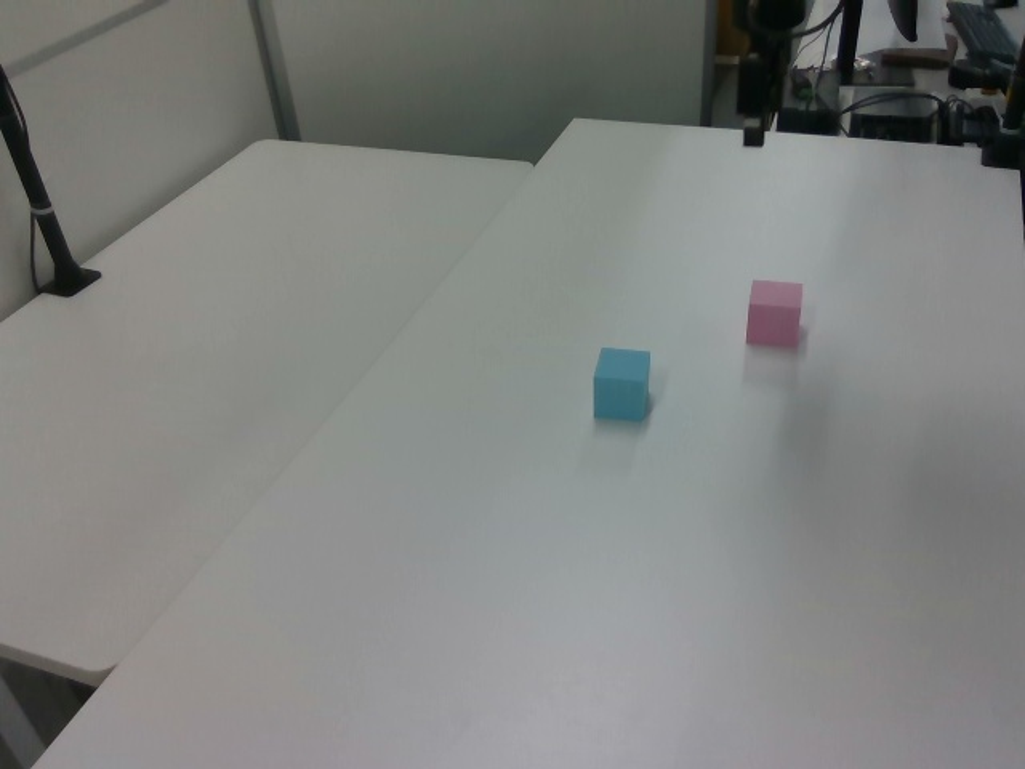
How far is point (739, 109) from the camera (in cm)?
100.2
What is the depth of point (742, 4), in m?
0.978
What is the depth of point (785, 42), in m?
1.024
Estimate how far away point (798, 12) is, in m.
0.977
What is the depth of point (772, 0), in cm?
96.1
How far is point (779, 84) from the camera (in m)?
1.089
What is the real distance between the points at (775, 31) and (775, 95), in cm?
12.6
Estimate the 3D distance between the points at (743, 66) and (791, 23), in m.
0.065
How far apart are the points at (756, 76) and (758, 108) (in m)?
0.032
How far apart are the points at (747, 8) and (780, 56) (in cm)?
6.3
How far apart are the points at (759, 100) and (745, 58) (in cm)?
4.4
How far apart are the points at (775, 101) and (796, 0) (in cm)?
14.9
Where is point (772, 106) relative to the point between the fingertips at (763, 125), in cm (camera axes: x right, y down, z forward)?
1.8, -2.9, 2.7
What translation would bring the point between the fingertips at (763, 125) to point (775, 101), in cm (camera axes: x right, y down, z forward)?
2.0, -3.3, 2.2
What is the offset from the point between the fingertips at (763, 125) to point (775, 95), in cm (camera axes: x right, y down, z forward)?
1.9, -3.9, 1.8
